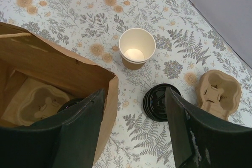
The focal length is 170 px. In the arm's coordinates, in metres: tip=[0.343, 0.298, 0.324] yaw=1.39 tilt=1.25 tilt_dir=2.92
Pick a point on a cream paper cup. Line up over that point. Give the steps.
Cream paper cup: at (137, 48)
Spot straight below the gripper: (123, 122)
Offset right in the image ≈ 0.033 m
Offset up in the image ≈ 0.198 m
Image right, in the arm's axes = (cos(yaw), sin(yaw)) = (cos(1.39), sin(1.39)) = (0.180, 0.984)
Image up, in the arm's axes = (-sin(yaw), cos(yaw)) = (-0.984, 0.180)
Move = offset right × image right + offset up × image up = 0.033 × (0.180, 0.984) + 0.198 × (-0.984, 0.180) = (-0.189, 0.068) m
New position = tip + move = (0.343, 0.298) + (-0.189, 0.068) = (0.154, 0.366) m
Length of the move = √((-0.189)² + 0.068²) = 0.201 m
Lined up before moving (within 0.02 m)? 0.201 ≥ 0.02, so no
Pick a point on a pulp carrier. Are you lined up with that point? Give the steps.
Pulp carrier: at (218, 93)
Spot straight below the gripper: (123, 122)
Offset right in the image ≈ 0.260 m
Offset up in the image ≈ 0.078 m
Image right, in the arm's axes = (cos(yaw), sin(yaw)) = (cos(1.39), sin(1.39)) = (0.180, 0.984)
Image up, in the arm's axes = (-sin(yaw), cos(yaw)) = (-0.984, 0.180)
Move = offset right × image right + offset up × image up = 0.260 × (0.180, 0.984) + 0.078 × (-0.984, 0.180) = (-0.030, 0.270) m
New position = tip + move = (0.343, 0.298) + (-0.030, 0.270) = (0.313, 0.568) m
Length of the move = √((-0.030)² + 0.270²) = 0.272 m
Lined up (within 0.02 m)? 0.272 ≥ 0.02, so no
